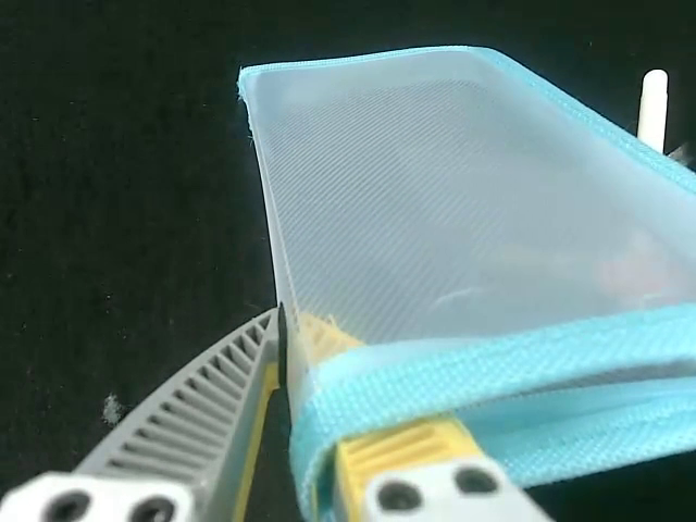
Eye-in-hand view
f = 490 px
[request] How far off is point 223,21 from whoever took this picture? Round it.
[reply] approximately 11 in
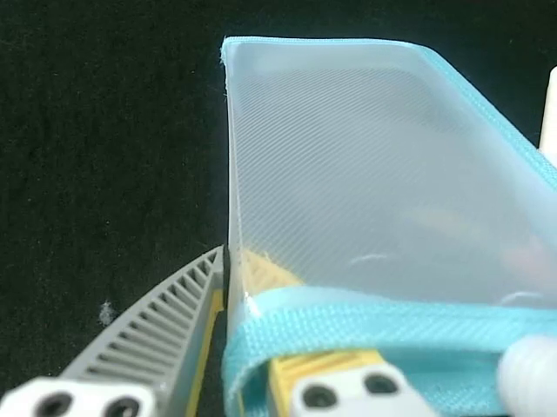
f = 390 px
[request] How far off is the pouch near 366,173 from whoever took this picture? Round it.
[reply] approximately 8 in
